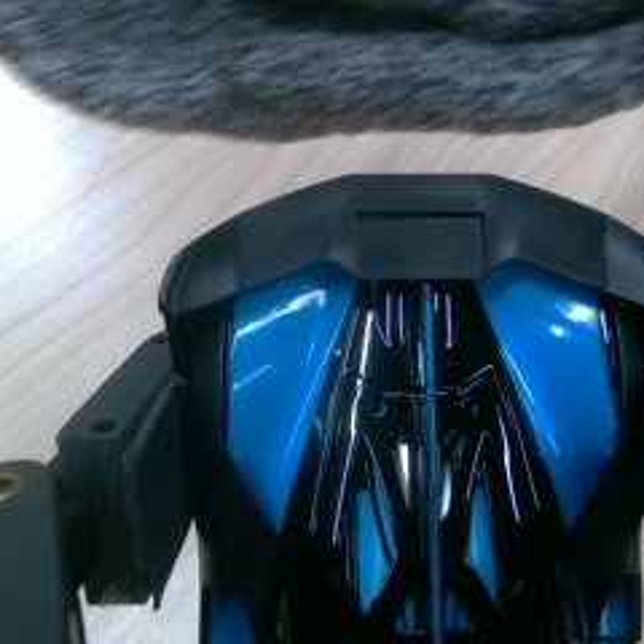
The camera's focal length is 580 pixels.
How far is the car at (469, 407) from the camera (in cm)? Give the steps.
Actual size ≈ 5.8 cm
Edges: (186, 407), (631, 407)
Apparent size = 631 - 186 = 445 px
Distance = focal length · actual size / apparent size = 580 · 5.8 / 445 = 7.6 cm
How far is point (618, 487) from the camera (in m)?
0.07
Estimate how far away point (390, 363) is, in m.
0.07
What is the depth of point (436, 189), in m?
0.08
